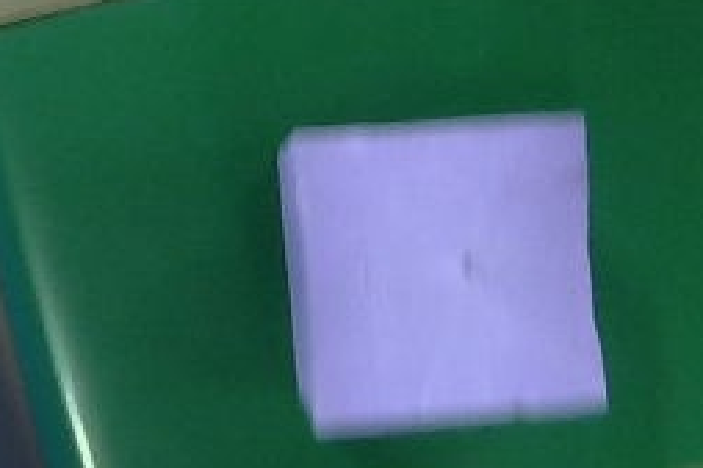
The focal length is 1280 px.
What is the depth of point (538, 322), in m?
0.29
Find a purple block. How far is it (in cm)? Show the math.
Location: (438, 234)
Endpoints: (429, 124), (454, 424)
Size in pixels = sqrt((454 - 429)^2 + (424 - 124)^2) = 301 px
Physical size: about 6.9 cm
Depth = focal length * physical size / size in pixels = 1280 * 6.9 / 301 = 29.3 cm
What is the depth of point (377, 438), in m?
0.31
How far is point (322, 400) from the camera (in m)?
0.29
